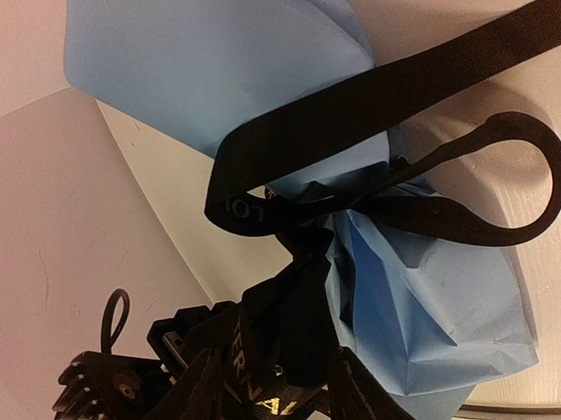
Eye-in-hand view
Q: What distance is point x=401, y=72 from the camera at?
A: It's roughly 11.3 centimeters from the lens.
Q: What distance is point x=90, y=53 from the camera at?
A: It's roughly 11.3 centimeters from the lens.
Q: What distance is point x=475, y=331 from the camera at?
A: It's roughly 12.7 centimeters from the lens.
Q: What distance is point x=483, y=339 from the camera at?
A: It's roughly 12.8 centimeters from the lens.
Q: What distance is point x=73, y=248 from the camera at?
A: It's roughly 49.9 centimeters from the lens.
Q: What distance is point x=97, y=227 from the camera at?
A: It's roughly 53.6 centimeters from the lens.
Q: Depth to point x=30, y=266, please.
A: 44.2 centimeters from the camera.
